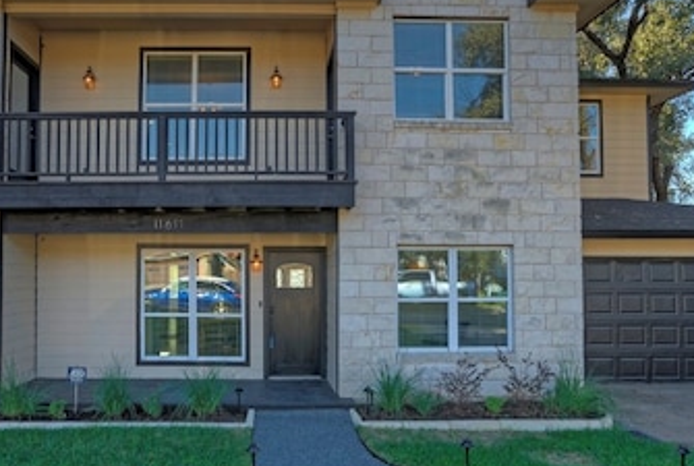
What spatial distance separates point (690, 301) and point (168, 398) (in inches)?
347

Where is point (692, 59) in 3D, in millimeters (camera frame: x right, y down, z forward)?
(7030, -3626, 13153)

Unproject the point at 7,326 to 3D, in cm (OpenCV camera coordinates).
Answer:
(-515, 140, 860)

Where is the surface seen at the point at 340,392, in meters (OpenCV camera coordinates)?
(-0.14, 2.28, 8.79)

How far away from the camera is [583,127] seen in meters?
13.3

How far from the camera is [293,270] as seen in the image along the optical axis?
10.3 meters

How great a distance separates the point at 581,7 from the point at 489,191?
321cm

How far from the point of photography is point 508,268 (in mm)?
9366

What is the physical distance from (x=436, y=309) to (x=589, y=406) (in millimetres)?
2318

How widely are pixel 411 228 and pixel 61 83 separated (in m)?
6.40

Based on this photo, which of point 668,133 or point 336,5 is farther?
point 668,133

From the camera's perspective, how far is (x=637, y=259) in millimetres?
10949

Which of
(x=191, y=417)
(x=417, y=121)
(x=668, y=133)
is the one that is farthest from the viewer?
(x=668, y=133)

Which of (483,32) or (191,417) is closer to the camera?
(191,417)

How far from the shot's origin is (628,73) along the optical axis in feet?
66.9

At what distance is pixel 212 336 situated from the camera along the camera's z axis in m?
10.1

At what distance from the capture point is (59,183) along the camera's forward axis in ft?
27.5

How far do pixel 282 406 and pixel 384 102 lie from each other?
4.61 metres

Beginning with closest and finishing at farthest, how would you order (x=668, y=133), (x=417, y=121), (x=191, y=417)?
(x=191, y=417), (x=417, y=121), (x=668, y=133)

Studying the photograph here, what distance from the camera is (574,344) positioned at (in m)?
9.31

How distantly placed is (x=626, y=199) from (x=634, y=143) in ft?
4.14

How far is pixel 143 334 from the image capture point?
995 centimetres
